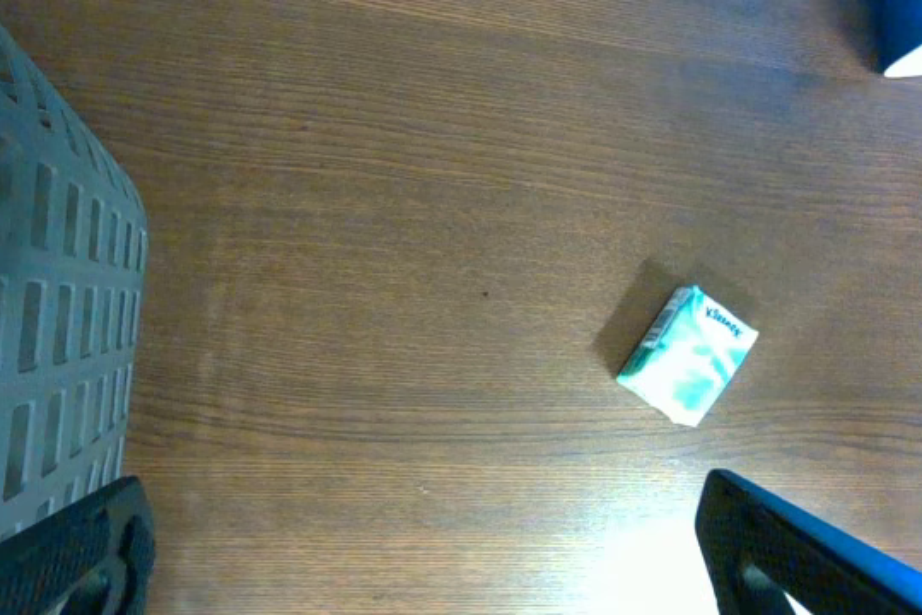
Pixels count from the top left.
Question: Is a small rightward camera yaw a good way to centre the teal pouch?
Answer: yes

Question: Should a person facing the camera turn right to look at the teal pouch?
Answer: no

